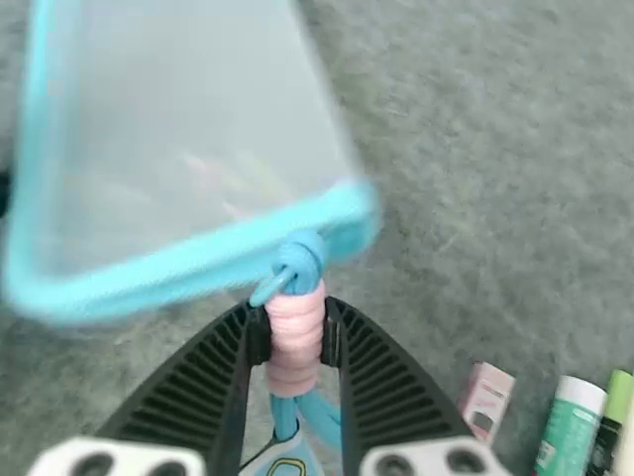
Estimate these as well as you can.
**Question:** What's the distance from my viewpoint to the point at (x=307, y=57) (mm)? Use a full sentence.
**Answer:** The z-distance from the camera to the point at (x=307, y=57) is 263 millimeters.

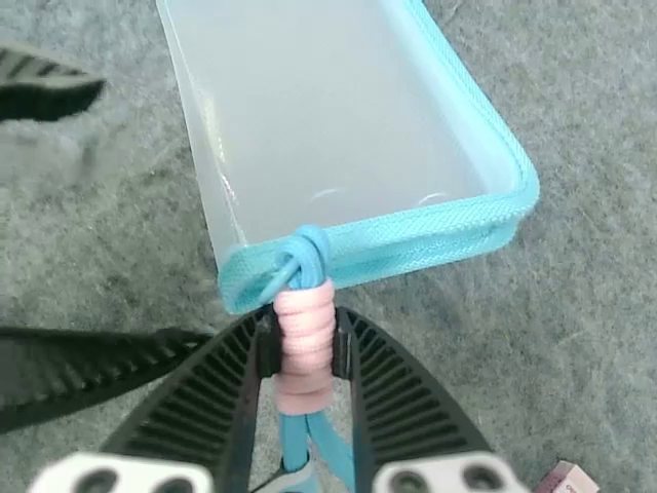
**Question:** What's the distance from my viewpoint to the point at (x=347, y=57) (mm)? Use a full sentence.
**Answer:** The z-distance from the camera to the point at (x=347, y=57) is 257 millimeters.

